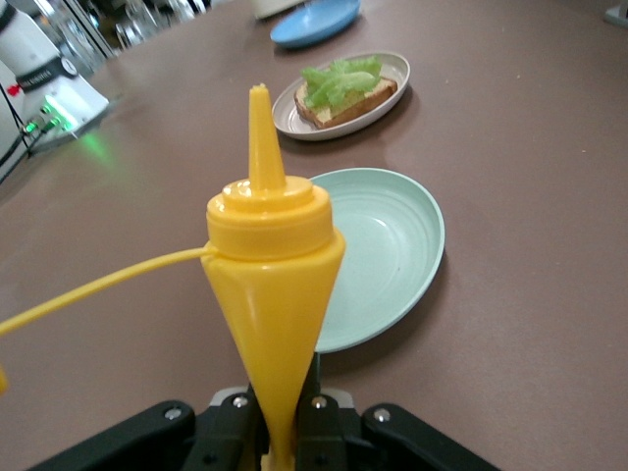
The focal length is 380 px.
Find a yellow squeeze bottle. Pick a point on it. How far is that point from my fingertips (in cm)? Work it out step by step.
Where the fingertips would meet: pixel (291, 375), depth ~ 16.4 cm
Yellow squeeze bottle: pixel (276, 245), depth ~ 9.9 cm
Ahead = object depth - fingertip depth = 9.9 - 16.4 = -6.5 cm
Right of the fingertips ~ 0.0 cm
Down from the fingertips ~ -5.7 cm
Straight-line distance = sqrt(ahead**2 + right**2 + down**2) = sqrt((-6.5)**2 + 0.0**2 + (-5.7)**2) = 8.6 cm
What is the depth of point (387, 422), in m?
0.106
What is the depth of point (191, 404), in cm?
28.9
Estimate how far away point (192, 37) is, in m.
1.157
